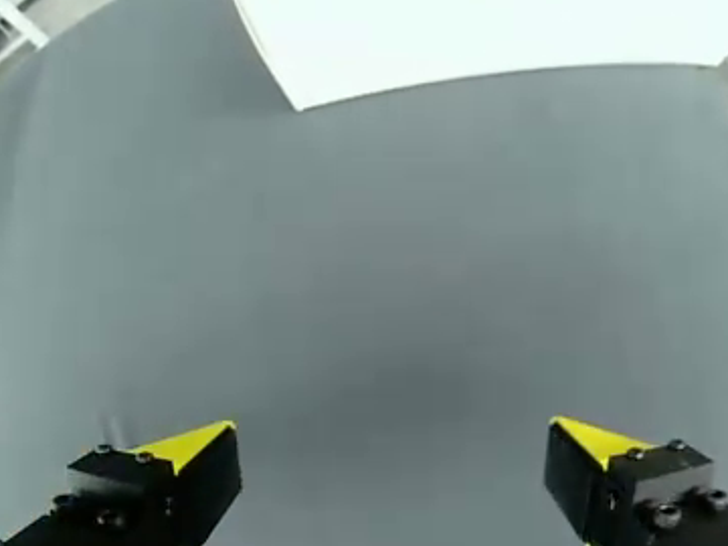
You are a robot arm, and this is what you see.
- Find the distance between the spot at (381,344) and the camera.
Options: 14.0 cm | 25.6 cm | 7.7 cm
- 25.6 cm
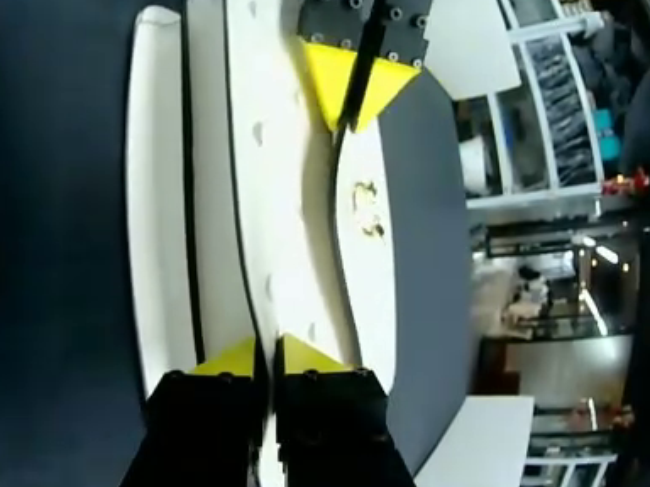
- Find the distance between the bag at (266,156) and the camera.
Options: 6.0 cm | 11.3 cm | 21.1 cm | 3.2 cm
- 11.3 cm
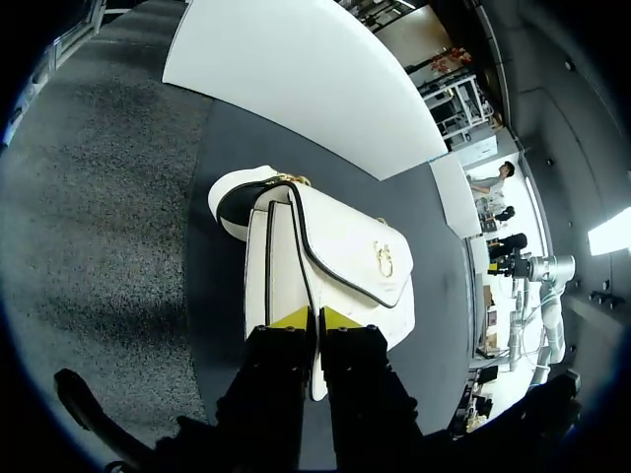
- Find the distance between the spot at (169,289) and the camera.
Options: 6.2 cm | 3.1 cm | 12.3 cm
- 12.3 cm
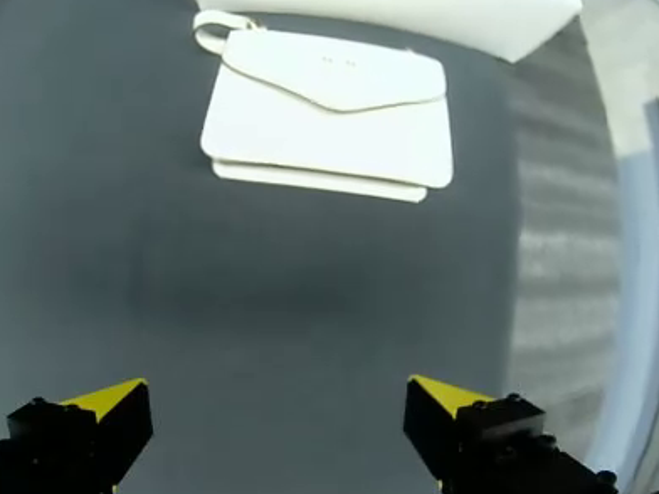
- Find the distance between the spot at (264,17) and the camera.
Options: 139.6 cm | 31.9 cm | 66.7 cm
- 31.9 cm
